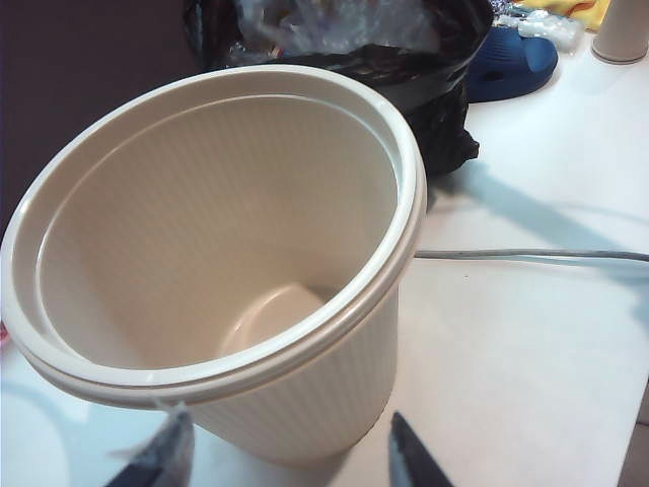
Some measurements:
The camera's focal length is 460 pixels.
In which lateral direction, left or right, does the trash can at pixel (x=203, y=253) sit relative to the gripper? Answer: left
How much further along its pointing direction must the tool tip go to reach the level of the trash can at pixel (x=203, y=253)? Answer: approximately 29.9 cm
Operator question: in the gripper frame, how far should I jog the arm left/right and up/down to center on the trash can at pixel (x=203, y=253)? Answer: left 11.2 cm and down 13.1 cm
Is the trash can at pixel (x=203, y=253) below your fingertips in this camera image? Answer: no
